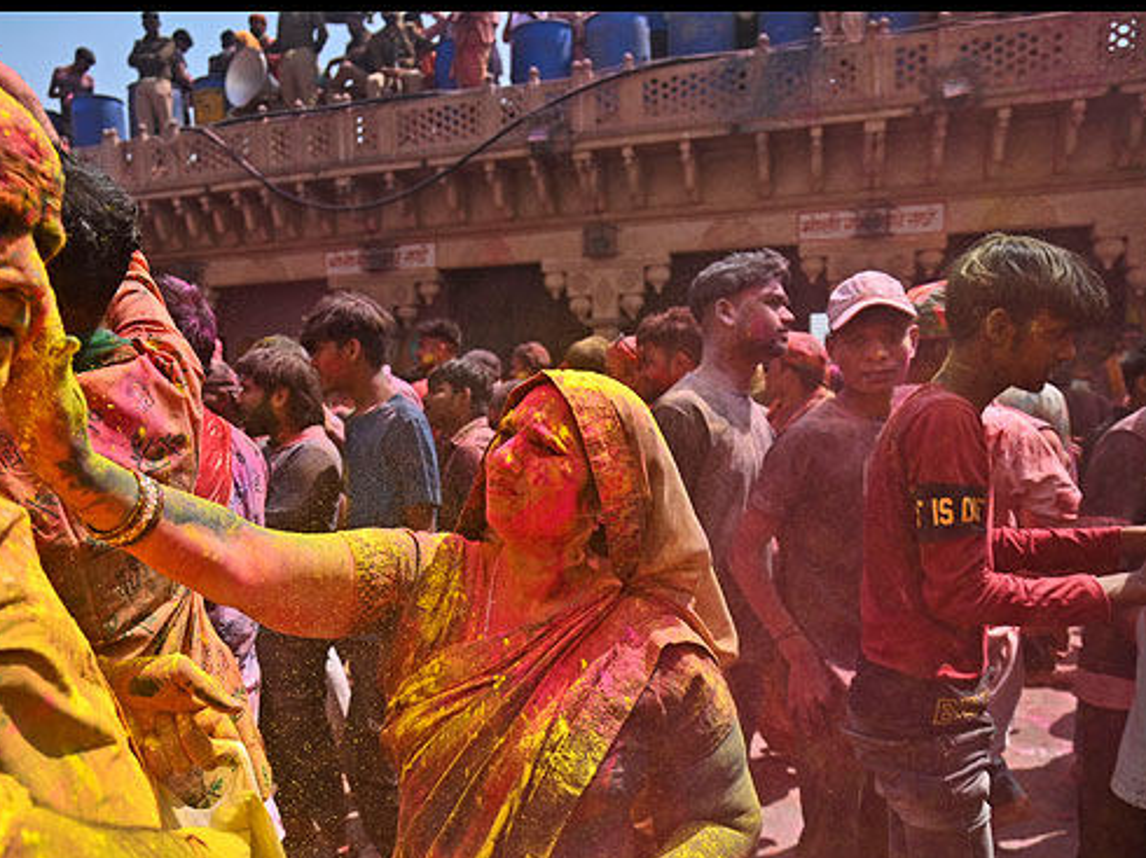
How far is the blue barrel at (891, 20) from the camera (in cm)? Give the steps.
Endpoints: (867, 21), (921, 20)
Actual span ≈ 36.4 cm
Span in the image = √((921 - 867)² + (21 - 20)²) = 54 px
Focal length ≈ 1080 px
Depth = focal length × actual span / span in the image = 1080 × 36.4 / 54 = 728.0 cm
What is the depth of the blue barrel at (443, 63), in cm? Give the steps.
Endpoints: (443, 36), (443, 89)
Actual span ≈ 33.9 cm
Span in the image = 89 - 36 = 53 px
Depth = focal length × actual span / span in the image = 1080 × 33.9 / 53 = 690.8 cm
